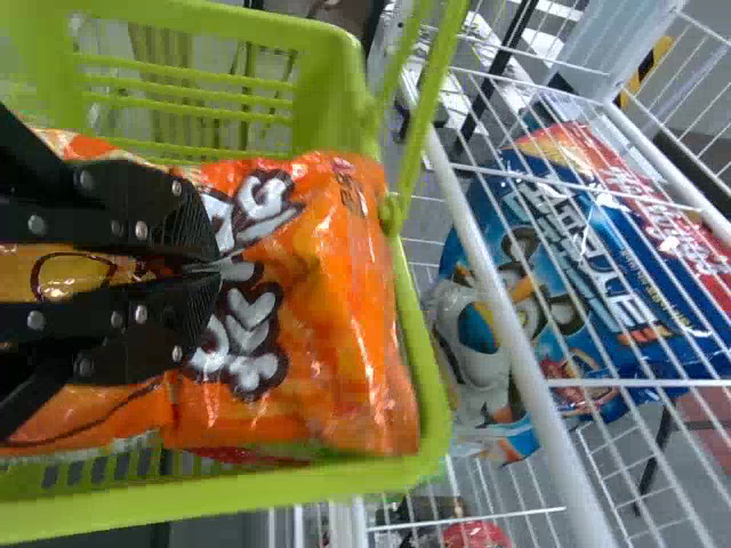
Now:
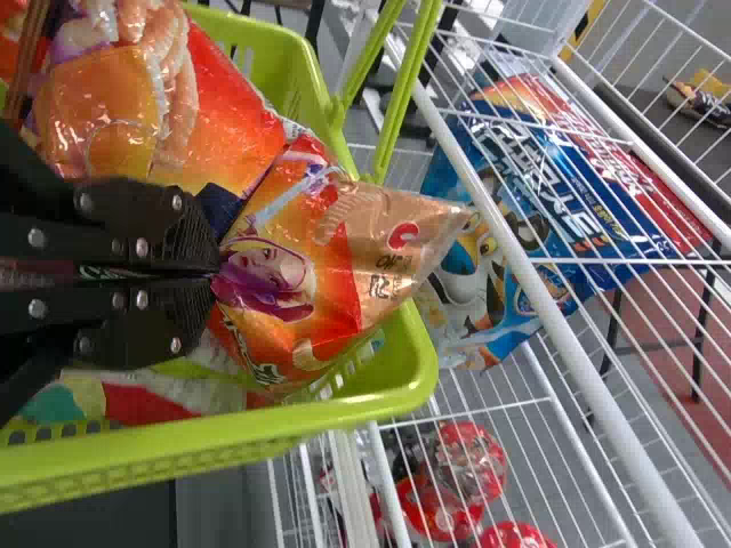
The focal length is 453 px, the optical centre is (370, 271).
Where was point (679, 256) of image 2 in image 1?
out of view
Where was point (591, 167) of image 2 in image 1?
[643, 238]
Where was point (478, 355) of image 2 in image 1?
[497, 447]
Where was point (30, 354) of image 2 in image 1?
on the gripper
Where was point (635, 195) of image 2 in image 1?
[701, 277]
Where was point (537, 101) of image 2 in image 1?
[582, 153]
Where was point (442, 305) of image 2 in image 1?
[456, 385]
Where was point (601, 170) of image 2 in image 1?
[659, 242]
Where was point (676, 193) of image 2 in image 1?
out of view
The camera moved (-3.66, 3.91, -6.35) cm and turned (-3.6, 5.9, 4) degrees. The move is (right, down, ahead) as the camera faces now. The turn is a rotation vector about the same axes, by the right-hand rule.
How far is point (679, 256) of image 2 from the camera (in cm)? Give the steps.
In image 1: out of view, so can't triangulate
Depth ~ 40.0 cm
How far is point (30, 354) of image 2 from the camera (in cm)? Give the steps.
In image 1: it moves with the camera, so can't triangulate
Depth ~ 10.3 cm
